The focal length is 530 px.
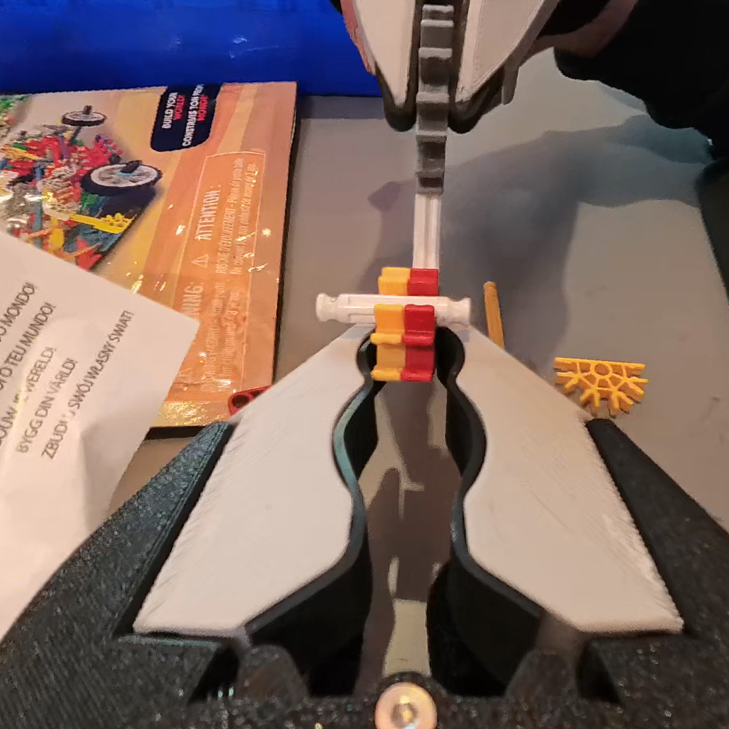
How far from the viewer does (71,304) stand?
9.9 cm

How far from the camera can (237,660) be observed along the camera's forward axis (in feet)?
0.21

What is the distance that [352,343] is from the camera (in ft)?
0.39

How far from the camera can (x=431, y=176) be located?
12.2cm

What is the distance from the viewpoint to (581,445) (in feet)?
0.28

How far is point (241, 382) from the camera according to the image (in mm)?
221

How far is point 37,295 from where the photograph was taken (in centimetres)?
9.7

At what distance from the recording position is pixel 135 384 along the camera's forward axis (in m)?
0.10

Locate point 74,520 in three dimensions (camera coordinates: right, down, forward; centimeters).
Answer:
(-4.2, 2.3, 8.3)

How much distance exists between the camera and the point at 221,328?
0.23 m
